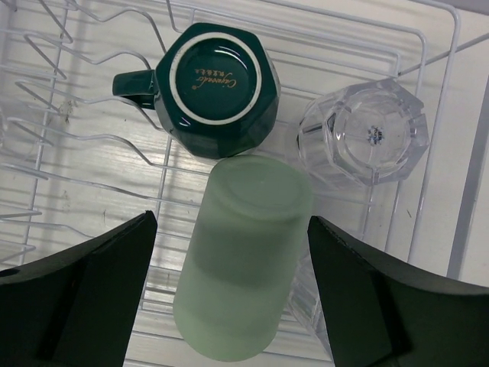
how far forward must the claw go to be level with the pale mint-green cup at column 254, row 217
=> 0.7 cm
What is the depth value of the dish rack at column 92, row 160?
=> 28.3 cm
How far left or right should I steer the arm to line up with the dish rack?
=> left: 13.9 cm
How far must the arm move sideways so the gripper is aligned with the dark green mug?
=> left: 1.0 cm
Operator question: is the pale mint-green cup on the right of the gripper?
=> yes
Teleop check — nudging the hand 4 cm forward, would it still be short of the dark green mug?
=> yes
